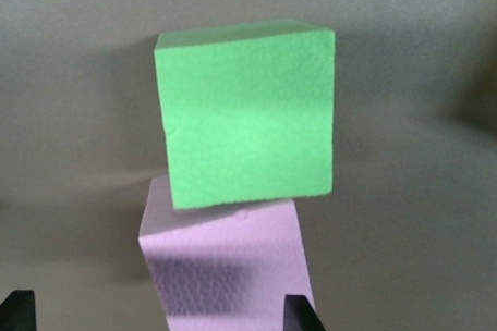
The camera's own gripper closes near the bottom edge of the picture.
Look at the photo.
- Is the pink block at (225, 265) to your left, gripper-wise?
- no
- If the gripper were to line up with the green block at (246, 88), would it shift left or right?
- Right!
